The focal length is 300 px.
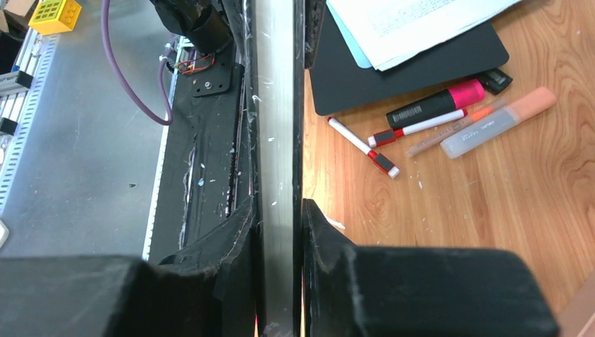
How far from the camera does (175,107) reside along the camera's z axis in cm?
48.8

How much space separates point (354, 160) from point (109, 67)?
517 millimetres

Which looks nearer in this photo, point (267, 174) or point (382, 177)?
point (267, 174)

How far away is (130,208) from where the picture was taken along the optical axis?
0.453m

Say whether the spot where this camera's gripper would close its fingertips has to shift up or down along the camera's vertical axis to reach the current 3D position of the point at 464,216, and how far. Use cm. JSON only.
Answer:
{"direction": "down", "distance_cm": 3.4}

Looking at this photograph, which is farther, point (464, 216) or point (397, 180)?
point (397, 180)

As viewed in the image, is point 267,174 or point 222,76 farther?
point 222,76

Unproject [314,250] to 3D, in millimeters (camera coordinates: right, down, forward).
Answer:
(5, 23, 81)

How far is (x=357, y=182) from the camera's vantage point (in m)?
0.359

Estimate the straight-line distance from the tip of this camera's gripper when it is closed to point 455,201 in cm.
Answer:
24.8

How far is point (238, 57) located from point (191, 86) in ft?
0.297

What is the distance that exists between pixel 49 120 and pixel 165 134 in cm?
30.3

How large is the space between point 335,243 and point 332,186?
28.3 centimetres

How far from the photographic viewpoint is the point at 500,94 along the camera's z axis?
1.111 feet

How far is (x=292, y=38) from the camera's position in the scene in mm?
87

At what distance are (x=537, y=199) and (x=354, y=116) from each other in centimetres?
21.1

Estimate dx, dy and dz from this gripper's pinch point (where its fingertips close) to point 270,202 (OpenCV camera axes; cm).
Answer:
(-0.2, -0.7, -5.2)

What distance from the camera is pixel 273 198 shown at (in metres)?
0.097

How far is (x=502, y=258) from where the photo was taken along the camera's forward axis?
3.4cm

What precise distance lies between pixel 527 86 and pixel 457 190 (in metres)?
0.144

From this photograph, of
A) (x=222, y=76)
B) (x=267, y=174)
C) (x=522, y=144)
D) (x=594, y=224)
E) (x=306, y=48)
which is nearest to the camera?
(x=267, y=174)

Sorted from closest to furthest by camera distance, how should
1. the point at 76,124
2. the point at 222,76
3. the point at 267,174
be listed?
the point at 267,174, the point at 222,76, the point at 76,124

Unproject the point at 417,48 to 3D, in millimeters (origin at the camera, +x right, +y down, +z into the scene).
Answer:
(147, -140, 356)

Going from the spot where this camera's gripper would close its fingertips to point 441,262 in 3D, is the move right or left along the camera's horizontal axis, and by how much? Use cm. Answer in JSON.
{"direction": "right", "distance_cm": 2.2}

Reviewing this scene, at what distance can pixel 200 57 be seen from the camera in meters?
0.494

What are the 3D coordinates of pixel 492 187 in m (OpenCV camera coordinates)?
(0.207, 0.021, 0.313)

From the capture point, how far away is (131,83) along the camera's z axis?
0.544 metres
